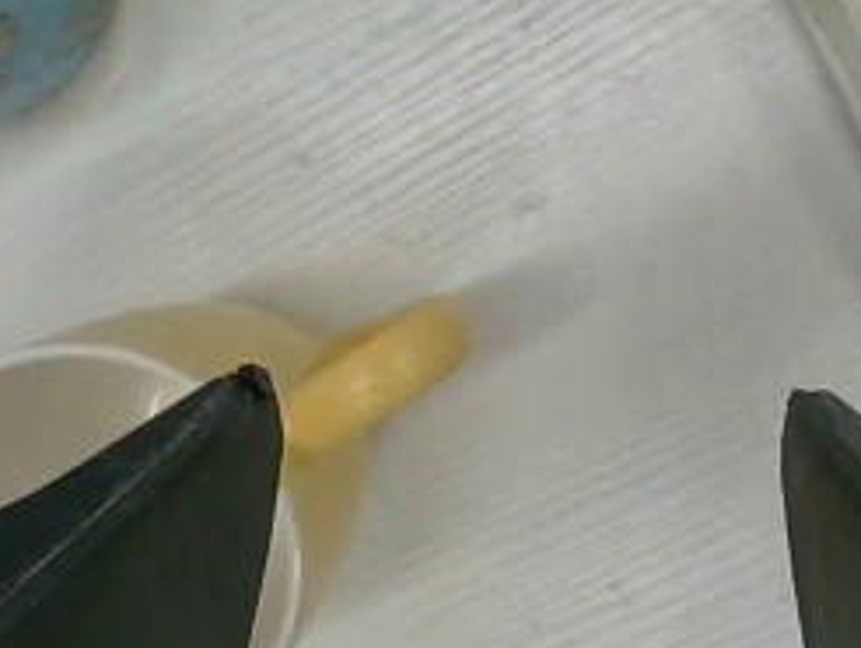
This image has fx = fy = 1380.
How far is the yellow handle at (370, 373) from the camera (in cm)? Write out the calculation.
Actual size: about 1.6 cm
Edge pixels: (351, 337), (393, 414)
Apparent size = sqrt((393 - 351)^2 + (414 - 337)^2) = 88 px
Depth = focal length * actual size / apparent size = 1380 * 1.6 / 88 = 25.1 cm
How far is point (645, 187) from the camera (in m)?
0.33
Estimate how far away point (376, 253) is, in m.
0.34
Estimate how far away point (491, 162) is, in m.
0.34
